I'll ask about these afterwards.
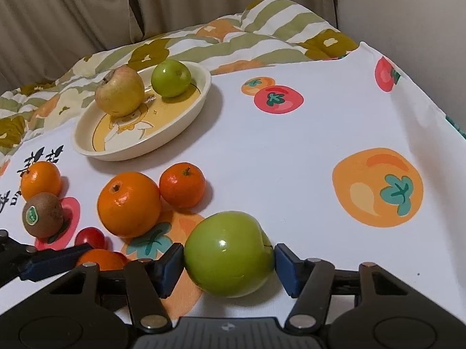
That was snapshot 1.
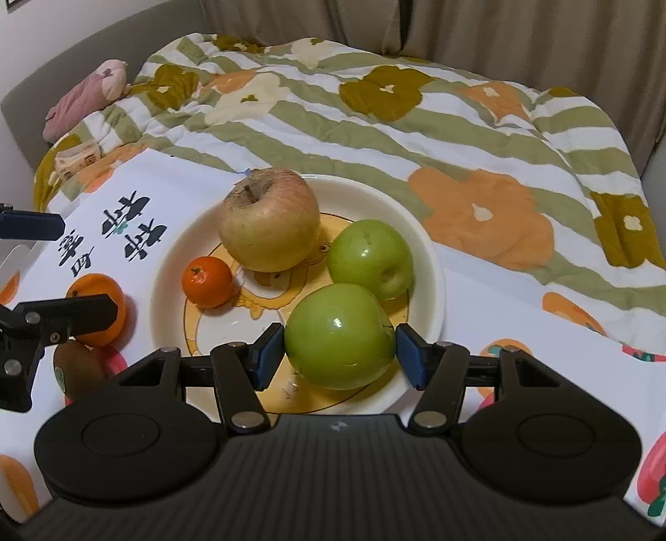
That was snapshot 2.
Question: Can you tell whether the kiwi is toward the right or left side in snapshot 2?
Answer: left

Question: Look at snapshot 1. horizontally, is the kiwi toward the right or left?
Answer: left

